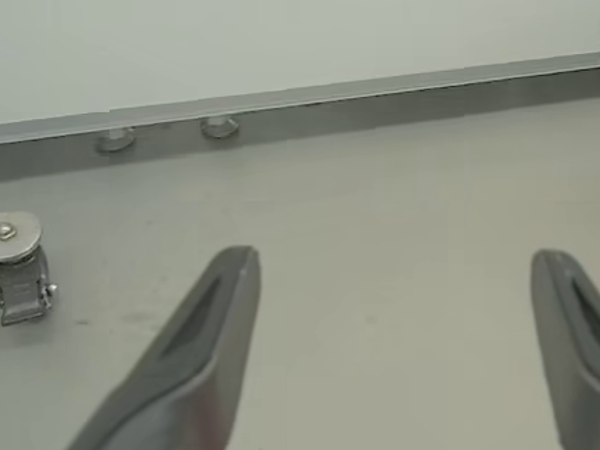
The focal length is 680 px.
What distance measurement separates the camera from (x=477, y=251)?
1.964ft

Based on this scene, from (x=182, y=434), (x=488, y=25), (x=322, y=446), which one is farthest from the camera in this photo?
(x=488, y=25)

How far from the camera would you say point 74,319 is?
0.559 metres

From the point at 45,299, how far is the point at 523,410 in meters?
0.376

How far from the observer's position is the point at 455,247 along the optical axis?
1.979ft

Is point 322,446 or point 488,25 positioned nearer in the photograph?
point 322,446

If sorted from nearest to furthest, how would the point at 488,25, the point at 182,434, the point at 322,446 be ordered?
the point at 182,434 < the point at 322,446 < the point at 488,25

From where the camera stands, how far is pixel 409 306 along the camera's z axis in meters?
0.561

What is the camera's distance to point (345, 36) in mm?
600

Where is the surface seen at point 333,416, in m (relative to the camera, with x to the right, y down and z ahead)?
(0.026, 0.142, 0.498)

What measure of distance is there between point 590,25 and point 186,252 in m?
0.454

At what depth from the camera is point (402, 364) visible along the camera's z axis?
52.5cm

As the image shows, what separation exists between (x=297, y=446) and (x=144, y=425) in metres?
0.430

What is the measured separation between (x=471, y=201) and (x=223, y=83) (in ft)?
0.845

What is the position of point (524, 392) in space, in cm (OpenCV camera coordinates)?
(17.5, 13.1, 50.5)

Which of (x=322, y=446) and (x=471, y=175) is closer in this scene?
(x=322, y=446)

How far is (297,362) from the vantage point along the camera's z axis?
0.529 metres

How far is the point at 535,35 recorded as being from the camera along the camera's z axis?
2.113 ft

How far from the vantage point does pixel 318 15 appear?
1.903ft

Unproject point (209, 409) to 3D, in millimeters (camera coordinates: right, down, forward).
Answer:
(-11, 23, 85)

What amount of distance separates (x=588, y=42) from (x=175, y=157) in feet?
1.430

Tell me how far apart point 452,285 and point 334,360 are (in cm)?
12.6
